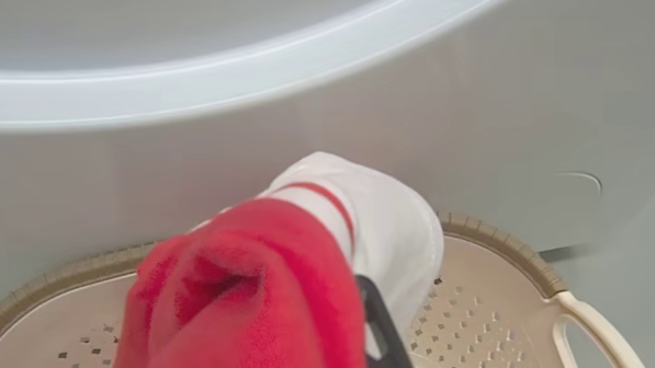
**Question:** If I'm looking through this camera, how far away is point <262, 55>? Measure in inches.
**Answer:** Estimated at 7.3 in.

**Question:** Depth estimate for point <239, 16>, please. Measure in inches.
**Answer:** About 6.8 in.

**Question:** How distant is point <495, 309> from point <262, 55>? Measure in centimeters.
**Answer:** I get 15.0 cm.

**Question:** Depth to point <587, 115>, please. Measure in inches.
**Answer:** Close to 9.4 in.

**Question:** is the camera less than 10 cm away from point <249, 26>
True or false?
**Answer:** false

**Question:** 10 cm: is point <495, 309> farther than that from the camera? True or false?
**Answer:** true

